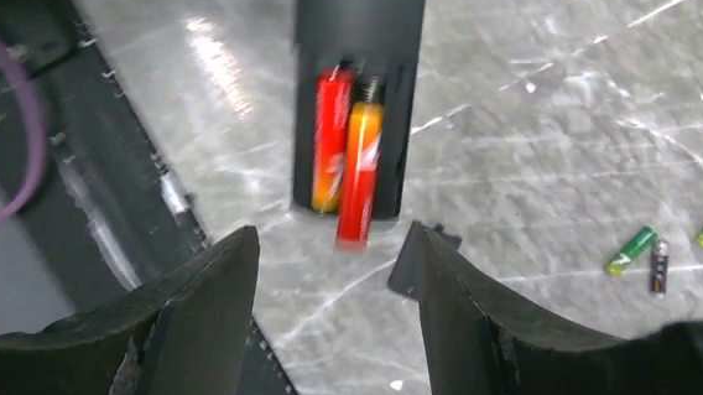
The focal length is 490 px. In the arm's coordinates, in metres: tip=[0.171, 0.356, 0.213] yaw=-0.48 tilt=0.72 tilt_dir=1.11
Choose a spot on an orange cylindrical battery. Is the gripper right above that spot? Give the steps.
Orange cylindrical battery: pixel (336, 82)
Where the gripper would land: (336, 233)
Error right in the image ≈ 0.000 m
Error up in the image ≈ 0.047 m
Image right, in the arm's axes = (cos(yaw), sin(yaw)) = (cos(-0.48), sin(-0.48)) = (0.887, -0.462)
Image up, in the arm's axes = (-sin(yaw), cos(yaw)) = (0.462, 0.887)
Move = error right · image right + error up · image up = 0.000 · (0.887, -0.462) + 0.047 · (0.462, 0.887) = (0.022, 0.042) m
Target = tip + move = (0.171, 0.356) + (0.022, 0.042) = (0.193, 0.398) m
Distance to move = √(0.022² + 0.042²) = 0.047 m
Lined up (within 0.02 m)? 0.047 ≥ 0.02, so no
